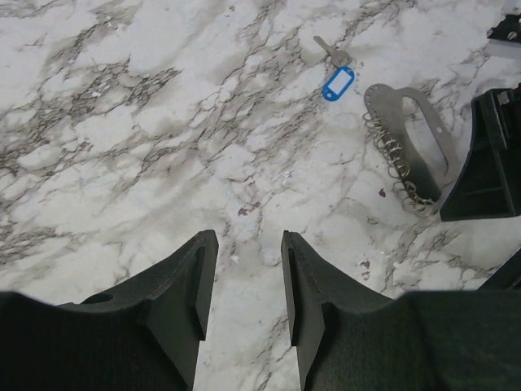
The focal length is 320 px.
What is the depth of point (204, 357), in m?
0.287
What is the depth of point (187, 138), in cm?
33.1
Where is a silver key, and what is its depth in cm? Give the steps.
Position in the image: (340, 59)
Endpoints: (317, 35), (345, 64)
Apparent span = √((345 - 317)² + (64 - 35)²) = 40 px
True span ≈ 4.9 cm
Depth = focal length × true span / apparent span = 320 × 4.9 / 40 = 39.2 cm
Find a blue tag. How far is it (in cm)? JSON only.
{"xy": [343, 79], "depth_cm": 36.5}
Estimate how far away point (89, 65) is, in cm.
33.7
